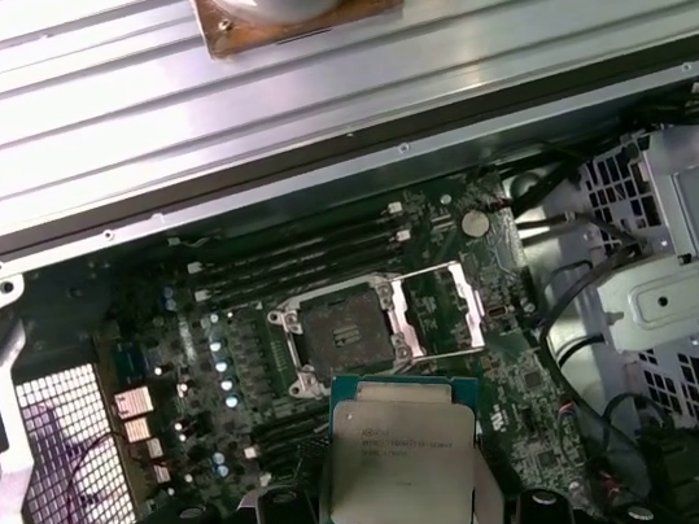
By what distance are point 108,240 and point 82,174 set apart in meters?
0.211

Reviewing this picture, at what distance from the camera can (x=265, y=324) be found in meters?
0.379

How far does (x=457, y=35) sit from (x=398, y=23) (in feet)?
0.156

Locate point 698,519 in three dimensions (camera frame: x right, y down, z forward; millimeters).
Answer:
(208, 154, 296)

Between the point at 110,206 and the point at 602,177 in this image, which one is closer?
the point at 110,206

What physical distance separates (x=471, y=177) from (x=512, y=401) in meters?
0.169

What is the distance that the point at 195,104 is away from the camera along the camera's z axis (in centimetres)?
40.8

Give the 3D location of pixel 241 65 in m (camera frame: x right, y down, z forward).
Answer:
(-0.085, -0.156, 0.408)

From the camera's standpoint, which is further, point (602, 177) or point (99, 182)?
point (99, 182)

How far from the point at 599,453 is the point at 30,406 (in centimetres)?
37.2

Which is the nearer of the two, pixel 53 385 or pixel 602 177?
pixel 53 385

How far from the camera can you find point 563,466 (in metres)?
0.372

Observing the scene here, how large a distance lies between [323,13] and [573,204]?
24.4 cm

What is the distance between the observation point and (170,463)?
36.8 centimetres

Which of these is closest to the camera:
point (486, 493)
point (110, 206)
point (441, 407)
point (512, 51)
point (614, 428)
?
point (486, 493)

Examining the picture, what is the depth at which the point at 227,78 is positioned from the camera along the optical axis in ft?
1.339

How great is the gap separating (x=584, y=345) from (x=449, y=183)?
15.8cm

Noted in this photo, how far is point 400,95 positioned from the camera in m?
0.405

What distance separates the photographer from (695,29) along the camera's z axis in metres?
0.401

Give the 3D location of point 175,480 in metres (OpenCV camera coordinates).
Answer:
(-0.122, 0.154, 0.368)

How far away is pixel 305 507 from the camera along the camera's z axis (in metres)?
0.105

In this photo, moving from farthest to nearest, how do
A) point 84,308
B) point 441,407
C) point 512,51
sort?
point 512,51 → point 84,308 → point 441,407

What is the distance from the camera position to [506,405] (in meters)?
0.374
